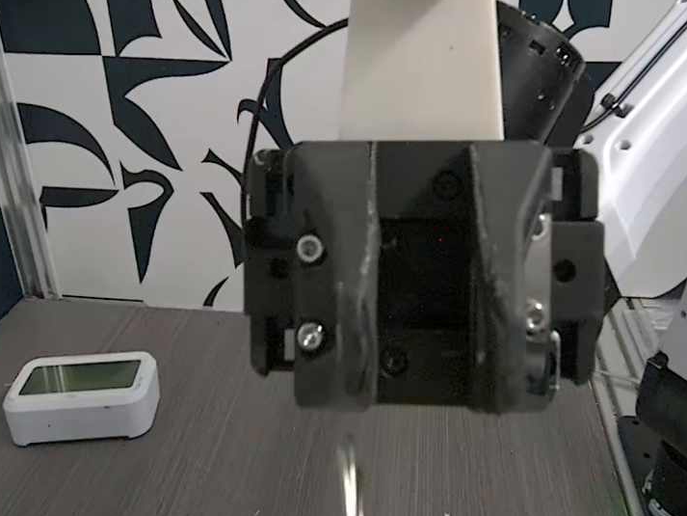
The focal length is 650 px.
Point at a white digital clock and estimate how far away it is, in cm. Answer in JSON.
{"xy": [78, 396], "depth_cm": 62.9}
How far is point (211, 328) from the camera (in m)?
0.803
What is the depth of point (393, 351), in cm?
17.4
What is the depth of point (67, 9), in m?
0.772
